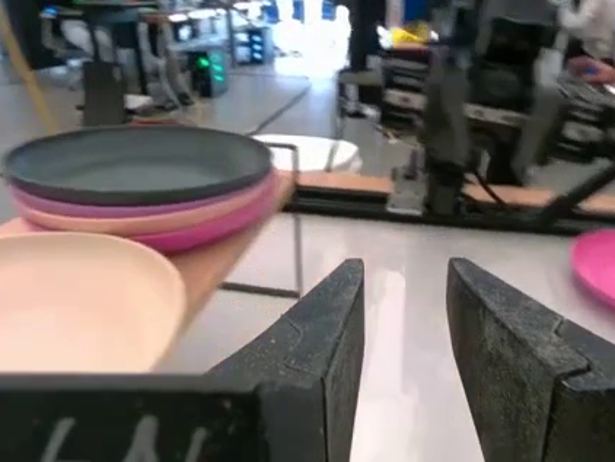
* **claw tip to the beige plate at (59, 302) distance:** 26.8 cm
* **the dark grey plate at (169, 163) side-to-side offset:** left by 18.1 cm
